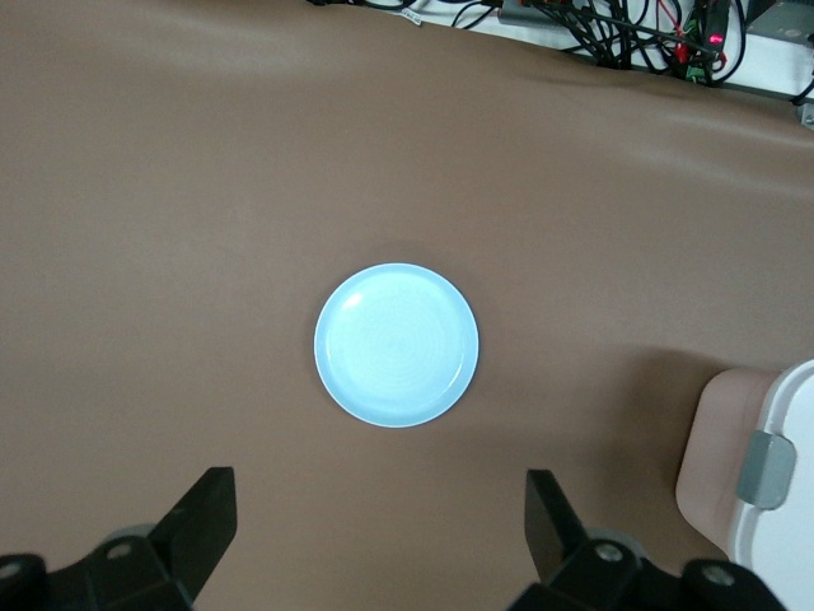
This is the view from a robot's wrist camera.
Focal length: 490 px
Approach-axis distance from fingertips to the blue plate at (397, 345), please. Approximately 40.8 cm.
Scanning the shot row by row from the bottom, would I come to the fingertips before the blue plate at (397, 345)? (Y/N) Y.
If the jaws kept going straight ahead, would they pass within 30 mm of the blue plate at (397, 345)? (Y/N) Y.
